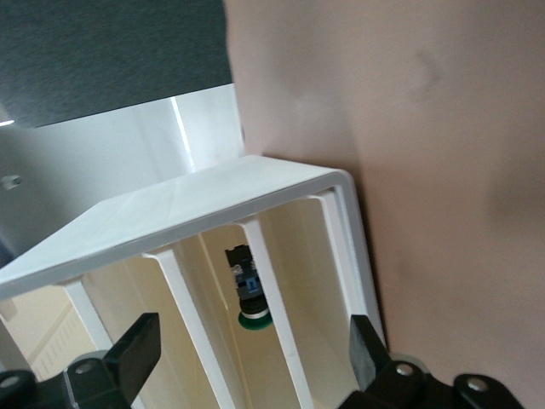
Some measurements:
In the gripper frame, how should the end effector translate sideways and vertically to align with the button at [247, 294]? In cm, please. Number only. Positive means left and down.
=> (1.5, 2.8)
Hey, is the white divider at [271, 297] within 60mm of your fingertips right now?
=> No.
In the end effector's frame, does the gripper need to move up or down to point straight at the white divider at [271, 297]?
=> down
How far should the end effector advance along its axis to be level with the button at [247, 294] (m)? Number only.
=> 0.135
